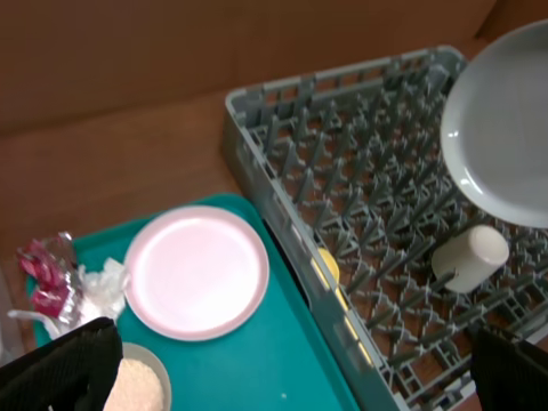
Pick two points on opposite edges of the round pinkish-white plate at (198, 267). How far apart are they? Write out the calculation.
True size: about 18.5 cm
Edges: (197, 206), (197, 340)
Size in the image = 340 - 206 = 134 px
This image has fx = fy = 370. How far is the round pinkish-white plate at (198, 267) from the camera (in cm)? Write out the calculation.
Distance from the camera = focal length * true size / size in the image = 370 * 18.5 / 134 = 51.1 cm
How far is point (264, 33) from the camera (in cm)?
63.4
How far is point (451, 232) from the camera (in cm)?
60.0
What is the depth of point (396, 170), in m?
0.651
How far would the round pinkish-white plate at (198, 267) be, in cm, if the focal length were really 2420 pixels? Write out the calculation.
Distance from the camera = focal length * true size / size in the image = 2420 * 18.5 / 134 = 334.1 cm
